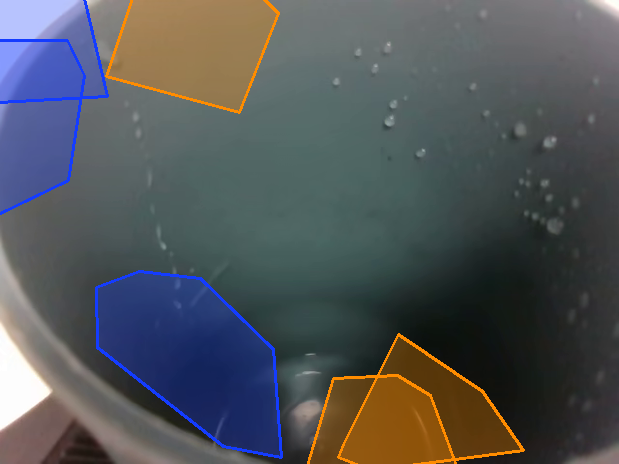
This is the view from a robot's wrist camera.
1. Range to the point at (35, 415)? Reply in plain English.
The camera is separated from the point at (35, 415) by 0.084 metres.
